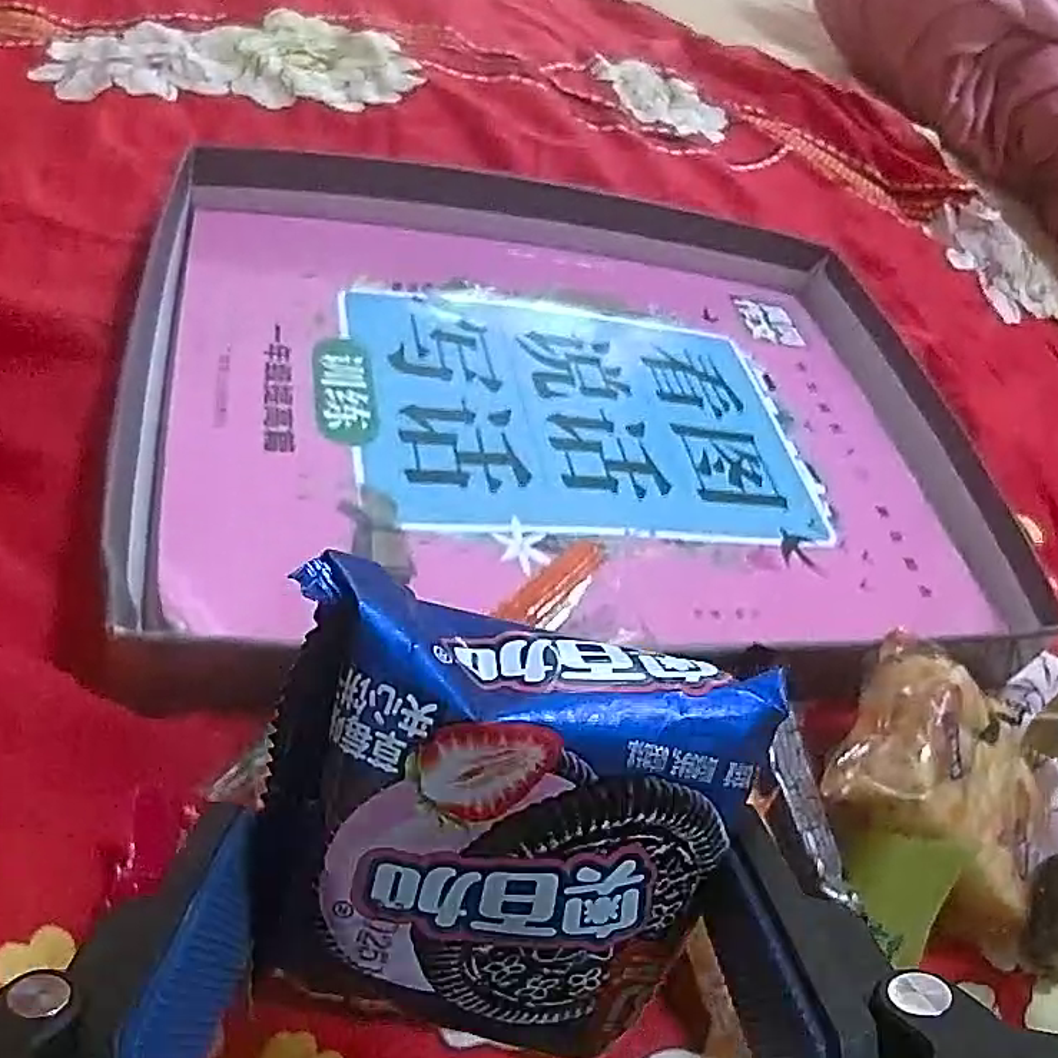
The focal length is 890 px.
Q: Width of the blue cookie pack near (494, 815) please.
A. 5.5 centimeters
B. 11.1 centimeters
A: A
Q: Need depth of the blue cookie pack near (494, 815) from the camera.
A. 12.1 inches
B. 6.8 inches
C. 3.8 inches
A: C
